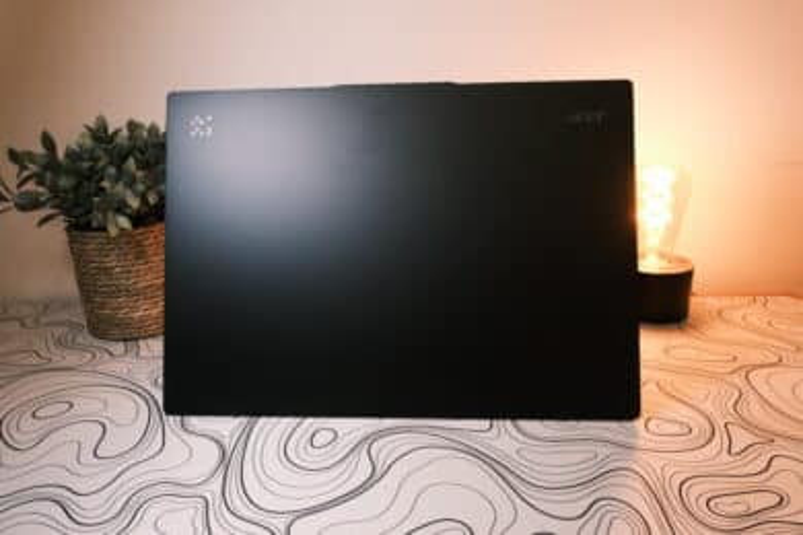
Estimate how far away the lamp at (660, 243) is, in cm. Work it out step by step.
Endpoints: (664, 165), (667, 324)
True size ≈ 17.6 cm
Size in the image = sqrt((667 - 664)^2 + (324 - 165)^2) = 159 px
Focal length ≈ 580 px
Distance from the camera = focal length * true size / size in the image = 580 * 17.6 / 159 = 64.2 cm
